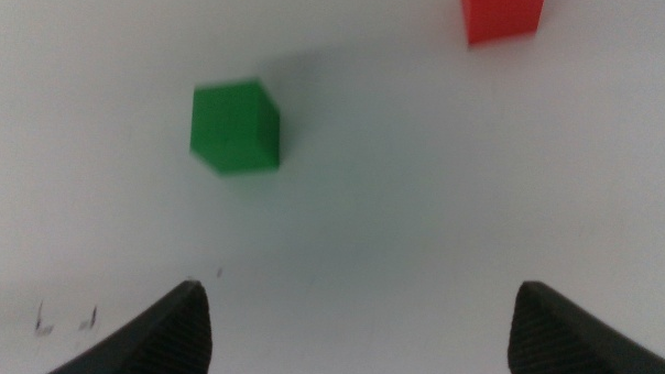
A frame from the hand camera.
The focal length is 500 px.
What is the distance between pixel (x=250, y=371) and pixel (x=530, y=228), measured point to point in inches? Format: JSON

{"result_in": 8.6}

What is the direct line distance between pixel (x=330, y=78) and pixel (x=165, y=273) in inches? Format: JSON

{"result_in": 8.1}

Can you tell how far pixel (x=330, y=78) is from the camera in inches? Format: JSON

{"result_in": 16.3}

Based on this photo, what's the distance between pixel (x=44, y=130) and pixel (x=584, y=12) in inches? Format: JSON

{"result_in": 18.4}

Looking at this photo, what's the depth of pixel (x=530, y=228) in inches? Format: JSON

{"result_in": 13.5}

